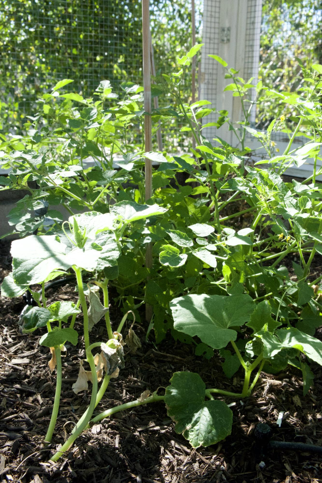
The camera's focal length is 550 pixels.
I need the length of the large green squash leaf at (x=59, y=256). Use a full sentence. The longest side of the large green squash leaf at (x=59, y=256) is approximately 18.8 cm.
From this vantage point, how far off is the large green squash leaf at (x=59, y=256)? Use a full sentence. From the viewpoint of this photo, the large green squash leaf at (x=59, y=256) is 95.9 cm away.
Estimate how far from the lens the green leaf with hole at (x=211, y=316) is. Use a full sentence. The camera is separated from the green leaf with hole at (x=211, y=316) by 118.8 cm.
